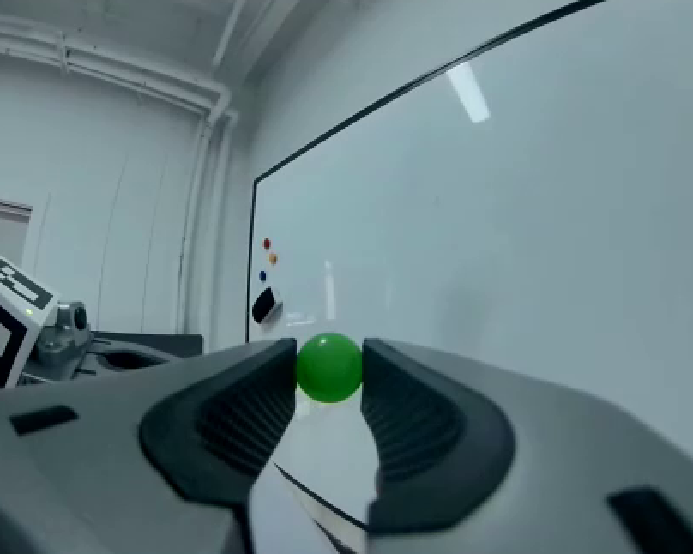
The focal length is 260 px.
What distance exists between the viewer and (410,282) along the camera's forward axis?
41.3cm

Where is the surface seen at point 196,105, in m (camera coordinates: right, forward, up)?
(-1.185, 1.536, 1.303)

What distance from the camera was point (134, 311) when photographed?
1352mm

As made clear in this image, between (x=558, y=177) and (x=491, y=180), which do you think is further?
(x=491, y=180)

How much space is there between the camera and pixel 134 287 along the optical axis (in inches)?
53.33

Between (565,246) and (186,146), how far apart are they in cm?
216.6

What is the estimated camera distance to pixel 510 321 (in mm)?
314

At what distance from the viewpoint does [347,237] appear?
1.663 ft

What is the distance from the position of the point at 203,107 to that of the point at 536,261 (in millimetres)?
2254

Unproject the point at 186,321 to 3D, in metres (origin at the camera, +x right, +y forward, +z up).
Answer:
(-1.044, 1.559, -0.334)

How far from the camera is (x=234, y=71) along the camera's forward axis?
1712mm

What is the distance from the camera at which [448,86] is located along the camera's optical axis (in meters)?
0.35

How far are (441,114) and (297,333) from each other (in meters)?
0.54

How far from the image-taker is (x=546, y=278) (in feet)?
0.93

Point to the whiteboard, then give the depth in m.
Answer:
(544, 198), 0.278 m

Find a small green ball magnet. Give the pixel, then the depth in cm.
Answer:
[328, 367], 11.2 cm

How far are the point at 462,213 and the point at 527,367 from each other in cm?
22.4

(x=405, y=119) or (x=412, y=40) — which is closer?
(x=405, y=119)
